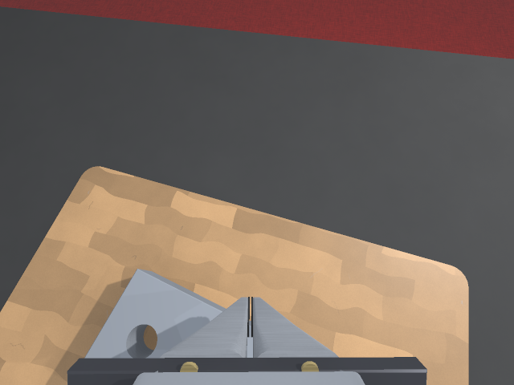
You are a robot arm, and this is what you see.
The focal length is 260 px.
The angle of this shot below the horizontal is 69 degrees.
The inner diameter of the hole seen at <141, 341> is 1.8 cm.
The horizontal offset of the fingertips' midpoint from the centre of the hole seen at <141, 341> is 6.8 cm.
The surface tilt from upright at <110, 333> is 90 degrees.
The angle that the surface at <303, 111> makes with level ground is 0 degrees.
